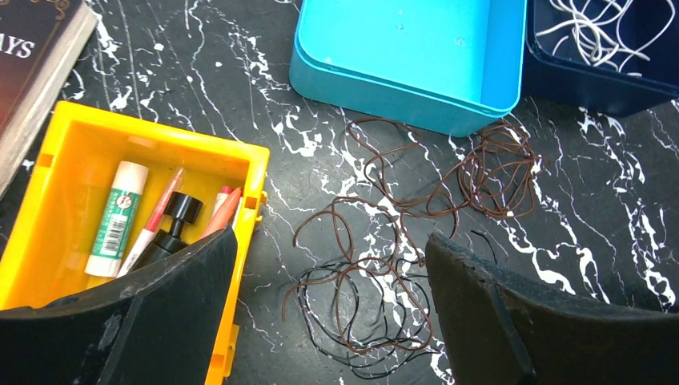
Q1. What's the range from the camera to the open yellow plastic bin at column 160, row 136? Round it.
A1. About 20 cm.

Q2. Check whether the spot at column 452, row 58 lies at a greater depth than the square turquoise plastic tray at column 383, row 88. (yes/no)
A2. Yes.

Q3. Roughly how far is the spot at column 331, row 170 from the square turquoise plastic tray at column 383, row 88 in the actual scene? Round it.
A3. About 8 cm.

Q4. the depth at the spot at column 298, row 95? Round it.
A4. About 30 cm.

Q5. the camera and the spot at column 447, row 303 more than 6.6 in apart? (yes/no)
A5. No.

